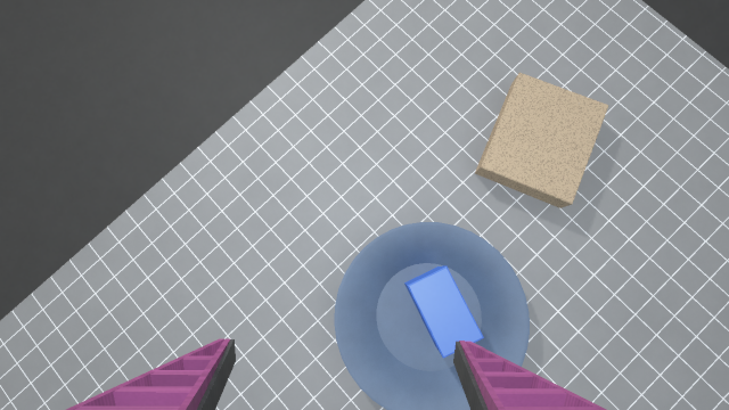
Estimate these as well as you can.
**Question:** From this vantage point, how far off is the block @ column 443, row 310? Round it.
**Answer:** Somewhere near 0.29 metres.

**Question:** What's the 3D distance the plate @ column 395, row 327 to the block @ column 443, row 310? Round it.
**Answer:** About 0.06 metres apart.

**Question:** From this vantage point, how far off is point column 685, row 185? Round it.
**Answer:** About 0.35 metres from the camera.

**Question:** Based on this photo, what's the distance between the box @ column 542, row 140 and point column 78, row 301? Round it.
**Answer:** Best guess: 0.46 metres.

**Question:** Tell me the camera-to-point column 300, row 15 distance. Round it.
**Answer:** Approximately 1.17 metres.

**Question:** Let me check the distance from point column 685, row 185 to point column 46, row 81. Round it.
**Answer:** About 1.58 metres, straight-line.

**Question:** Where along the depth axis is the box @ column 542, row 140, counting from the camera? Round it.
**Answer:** Approximately 0.34 metres.

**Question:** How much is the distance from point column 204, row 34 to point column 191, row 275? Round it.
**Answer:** I'd say 1.07 metres.

